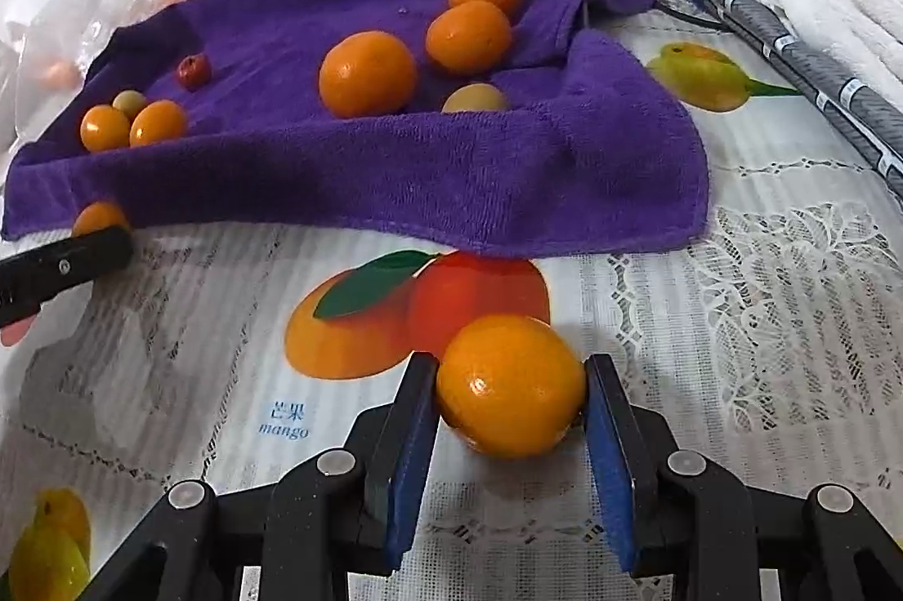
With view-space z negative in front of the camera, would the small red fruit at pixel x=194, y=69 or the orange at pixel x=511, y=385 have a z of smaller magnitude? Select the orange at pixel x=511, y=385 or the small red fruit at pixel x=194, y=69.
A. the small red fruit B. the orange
B
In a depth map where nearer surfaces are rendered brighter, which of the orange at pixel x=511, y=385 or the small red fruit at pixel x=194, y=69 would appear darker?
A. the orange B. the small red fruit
B
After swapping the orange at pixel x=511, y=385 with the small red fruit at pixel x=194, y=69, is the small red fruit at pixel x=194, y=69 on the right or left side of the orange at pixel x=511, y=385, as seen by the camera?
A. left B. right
B
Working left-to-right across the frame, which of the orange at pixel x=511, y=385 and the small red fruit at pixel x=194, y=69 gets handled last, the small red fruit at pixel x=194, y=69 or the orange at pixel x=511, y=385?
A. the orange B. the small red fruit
A
